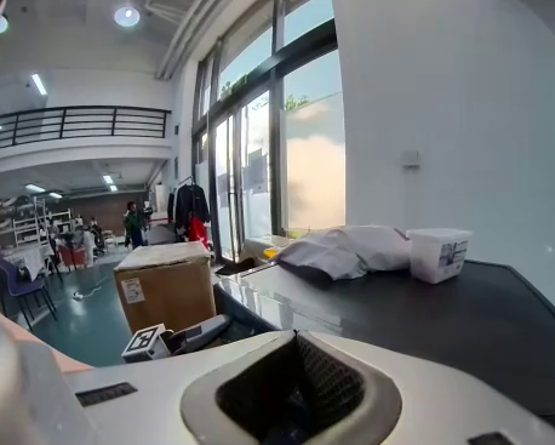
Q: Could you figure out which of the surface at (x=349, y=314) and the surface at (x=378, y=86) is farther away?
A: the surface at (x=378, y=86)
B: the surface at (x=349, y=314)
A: A
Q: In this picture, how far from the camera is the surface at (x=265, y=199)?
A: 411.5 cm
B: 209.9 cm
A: B
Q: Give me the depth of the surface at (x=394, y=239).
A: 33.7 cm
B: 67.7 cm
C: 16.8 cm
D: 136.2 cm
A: A
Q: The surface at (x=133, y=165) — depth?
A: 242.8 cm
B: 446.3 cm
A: B
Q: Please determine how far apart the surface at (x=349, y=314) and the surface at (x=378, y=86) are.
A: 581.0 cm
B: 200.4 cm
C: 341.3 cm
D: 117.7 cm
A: D
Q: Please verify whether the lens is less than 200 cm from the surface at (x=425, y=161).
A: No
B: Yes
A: B
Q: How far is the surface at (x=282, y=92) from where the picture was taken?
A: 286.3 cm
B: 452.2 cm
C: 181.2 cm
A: C
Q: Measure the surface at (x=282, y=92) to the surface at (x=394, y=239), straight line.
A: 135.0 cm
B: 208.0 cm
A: B
